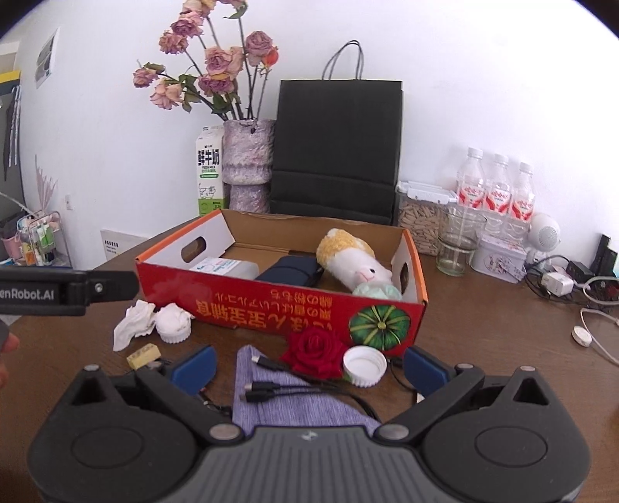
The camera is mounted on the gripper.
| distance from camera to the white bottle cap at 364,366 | 25.8 cm |
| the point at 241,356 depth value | 27.0 cm |
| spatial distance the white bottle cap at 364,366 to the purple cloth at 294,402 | 7.9 cm |
